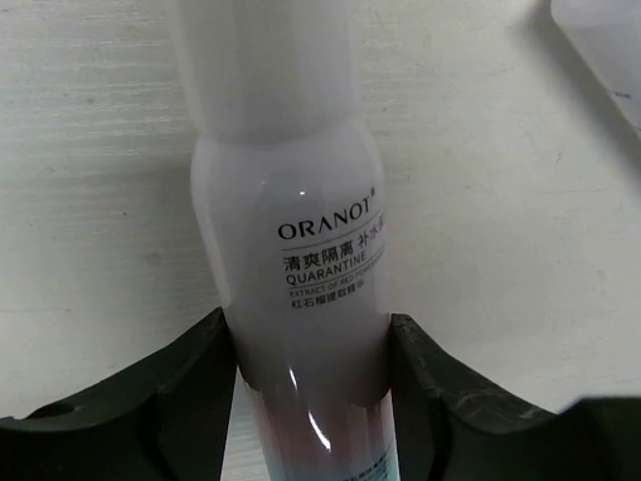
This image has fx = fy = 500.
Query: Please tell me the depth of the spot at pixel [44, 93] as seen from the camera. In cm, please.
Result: 12 cm
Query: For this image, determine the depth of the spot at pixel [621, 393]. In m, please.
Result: 0.22 m
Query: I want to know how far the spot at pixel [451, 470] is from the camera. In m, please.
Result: 0.07 m
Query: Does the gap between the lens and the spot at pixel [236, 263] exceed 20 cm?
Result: no
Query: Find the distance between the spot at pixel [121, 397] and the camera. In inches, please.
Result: 3 in
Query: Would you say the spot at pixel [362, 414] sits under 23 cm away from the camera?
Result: yes
